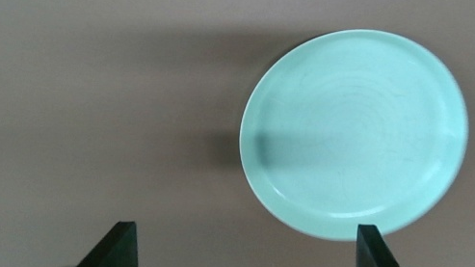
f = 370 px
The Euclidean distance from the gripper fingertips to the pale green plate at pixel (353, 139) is 17.8 centimeters.
